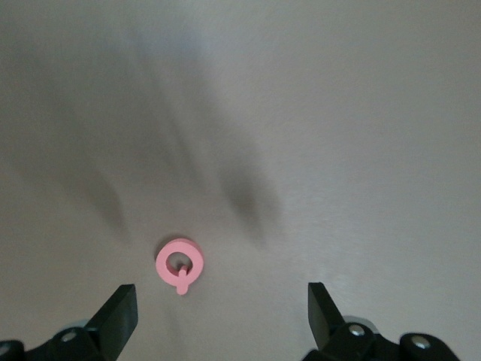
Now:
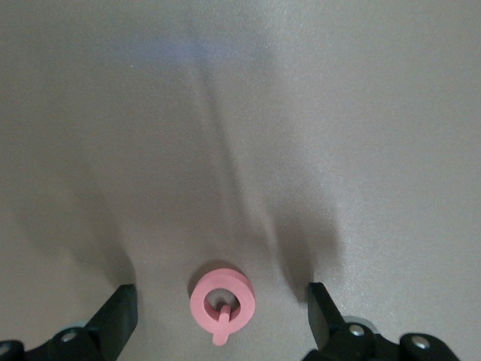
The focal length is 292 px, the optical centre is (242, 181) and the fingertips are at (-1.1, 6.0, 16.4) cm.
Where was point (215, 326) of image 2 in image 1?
[176, 280]
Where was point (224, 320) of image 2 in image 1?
[182, 275]
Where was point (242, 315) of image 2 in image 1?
[195, 269]
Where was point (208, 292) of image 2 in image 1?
[168, 255]
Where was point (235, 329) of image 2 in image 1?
[192, 280]
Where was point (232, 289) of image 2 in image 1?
[185, 252]
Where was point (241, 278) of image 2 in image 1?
[191, 243]
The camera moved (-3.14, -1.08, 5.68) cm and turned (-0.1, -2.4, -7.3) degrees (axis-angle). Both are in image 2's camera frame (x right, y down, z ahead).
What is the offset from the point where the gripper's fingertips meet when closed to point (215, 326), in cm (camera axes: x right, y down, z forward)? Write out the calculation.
Match in image 1: (176, 280)
Lens distortion: small
Without the rotation = (176, 280) rotated by (0.1, 2.4, 7.3) degrees = (177, 270)
Parallax in y = 270 - 326 = -56 px
Pixels from centre = 270 - 181 = 89 px
Depth = (focal length * move down - pixels from centre * move ahead) / parallax = (292 * (-1.08) - 89 * 5.68) / (-56) = (-315.36 - 505.52) / (-56) = -820.88 / (-56) = 14.7 cm
Right of the camera = (x - centre x) * depth / focal length = (215 - 242) * 14.7 / 292 = -1.4 cm
Down from the camera = (y - centre y) * depth / focal length = (326 - 181) * 14.7 / 292 = 7.3 cm
From the fingertips = (right, down, depth) - fingertips = (-1.4, 7.3, 14.7) - (-1.1, 6.0, 16.4) = (-0.3, 1.3, -1.7) cm
Would the fingertips close on that exact spot? maybe
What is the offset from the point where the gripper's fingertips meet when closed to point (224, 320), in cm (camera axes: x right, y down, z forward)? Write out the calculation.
Match in image 1: (182, 275)
Lens distortion: small
Without the rotation = (182, 275) rotated by (0.1, 2.4, 7.3) degrees = (183, 266)
Parallax in y = 266 - 320 = -54 px
Pixels from centre = 266 - 181 = 85 px
Depth = (focal length * move down - pixels from centre * move ahead) / parallax = (292 * (-1.08) - 85 * 5.68) / (-54) = (-315.36 - 482.8) / (-54) = -798.16 / (-54) = 14.8 cm
Right of the camera = (x - centre x) * depth / focal length = (224 - 242) * 14.8 / 292 = -0.9 cm
Down from the camera = (y - centre y) * depth / focal length = (320 - 181) * 14.8 / 292 = 7.0 cm
From the fingertips = (right, down, depth) - fingertips = (-0.9, 7.0, 14.8) - (-1.1, 6.0, 16.4) = (0.2, 1.0, -1.6) cm
Would the fingertips close on that exact spot? yes
